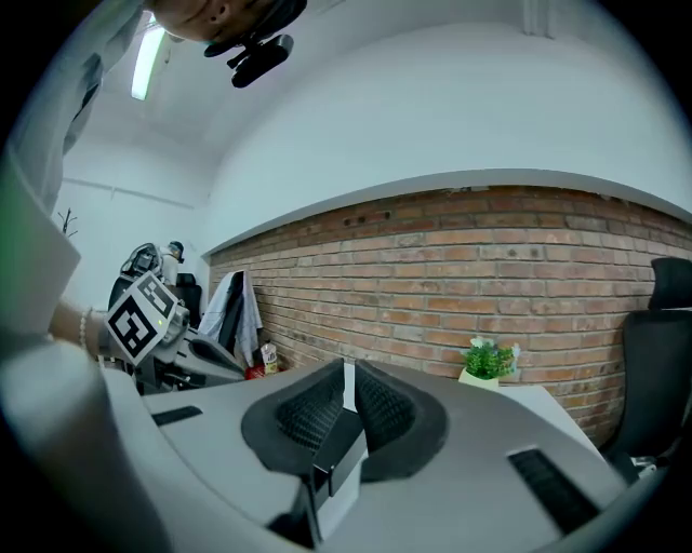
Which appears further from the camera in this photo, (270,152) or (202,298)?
(202,298)

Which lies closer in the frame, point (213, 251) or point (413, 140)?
point (413, 140)

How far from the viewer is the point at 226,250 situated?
5.471 feet

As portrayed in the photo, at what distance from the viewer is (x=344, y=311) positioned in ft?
2.420

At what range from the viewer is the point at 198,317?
1867mm

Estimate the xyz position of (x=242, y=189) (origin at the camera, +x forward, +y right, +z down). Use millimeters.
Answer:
(1224, -935, -788)

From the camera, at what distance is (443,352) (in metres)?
0.507

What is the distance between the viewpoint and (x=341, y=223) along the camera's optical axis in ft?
2.589

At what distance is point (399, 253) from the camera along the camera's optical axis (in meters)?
0.627

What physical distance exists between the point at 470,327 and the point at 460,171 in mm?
516

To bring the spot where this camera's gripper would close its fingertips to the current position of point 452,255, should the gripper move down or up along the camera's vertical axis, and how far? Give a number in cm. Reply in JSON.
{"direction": "up", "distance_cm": 13.0}

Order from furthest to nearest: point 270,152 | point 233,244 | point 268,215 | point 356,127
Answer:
point 233,244, point 270,152, point 268,215, point 356,127

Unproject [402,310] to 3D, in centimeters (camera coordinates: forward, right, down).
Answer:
(60.1, 21.5, 13.0)

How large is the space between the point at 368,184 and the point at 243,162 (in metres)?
1.660

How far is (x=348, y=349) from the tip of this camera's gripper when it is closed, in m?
0.664

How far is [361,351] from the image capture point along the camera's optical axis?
67.5cm

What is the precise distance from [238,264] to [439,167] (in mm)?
1700

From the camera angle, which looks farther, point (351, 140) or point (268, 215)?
point (268, 215)

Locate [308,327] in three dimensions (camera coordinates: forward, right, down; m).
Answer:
(0.850, -0.205, 0.276)

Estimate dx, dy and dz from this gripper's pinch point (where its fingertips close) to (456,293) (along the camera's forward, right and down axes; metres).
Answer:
(0.400, 0.391, 0.004)

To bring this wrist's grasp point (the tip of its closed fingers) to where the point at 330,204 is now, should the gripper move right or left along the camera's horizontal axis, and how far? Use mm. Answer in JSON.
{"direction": "left", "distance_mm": 68}

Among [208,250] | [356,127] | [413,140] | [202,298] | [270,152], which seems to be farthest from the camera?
[202,298]

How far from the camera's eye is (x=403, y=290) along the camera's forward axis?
23.88 inches

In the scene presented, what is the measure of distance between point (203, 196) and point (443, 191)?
336.1 centimetres

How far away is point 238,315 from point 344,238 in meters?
0.760

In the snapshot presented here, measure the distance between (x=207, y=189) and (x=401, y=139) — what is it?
10.589 ft

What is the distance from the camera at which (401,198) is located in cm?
63.4
